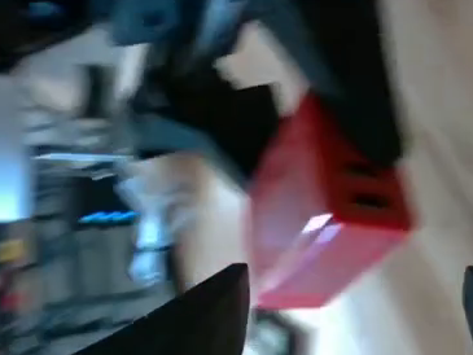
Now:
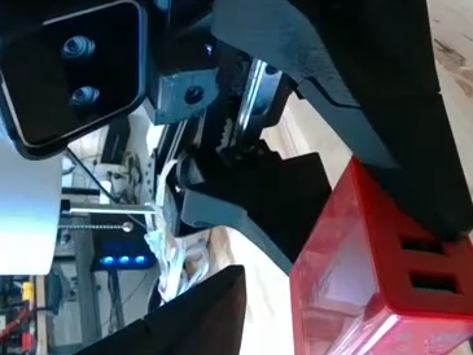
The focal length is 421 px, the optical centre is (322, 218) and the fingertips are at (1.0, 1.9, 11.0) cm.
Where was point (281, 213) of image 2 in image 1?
[241, 138]
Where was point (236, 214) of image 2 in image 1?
[198, 138]
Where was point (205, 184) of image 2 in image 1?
[168, 108]
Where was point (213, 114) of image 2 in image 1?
[175, 40]
